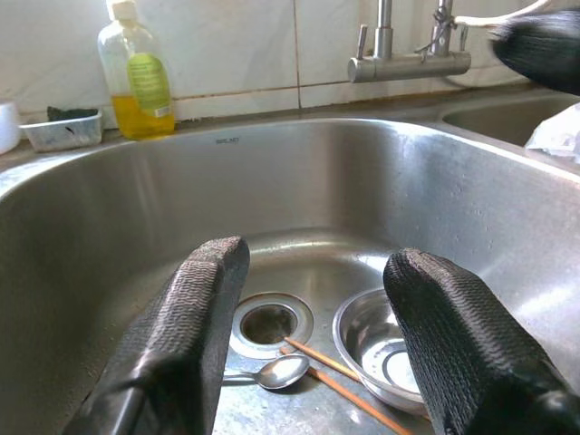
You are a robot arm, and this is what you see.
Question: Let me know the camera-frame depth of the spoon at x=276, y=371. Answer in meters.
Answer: Somewhere near 0.372 m.

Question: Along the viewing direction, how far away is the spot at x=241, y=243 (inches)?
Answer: 3.6 in.

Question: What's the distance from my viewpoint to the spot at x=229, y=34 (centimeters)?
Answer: Close to 48.1 cm.

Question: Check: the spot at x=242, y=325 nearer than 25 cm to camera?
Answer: no

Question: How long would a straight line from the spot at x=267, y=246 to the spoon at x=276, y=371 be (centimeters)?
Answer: approx 20.4 cm

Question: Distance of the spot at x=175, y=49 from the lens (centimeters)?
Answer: 47.0 cm.

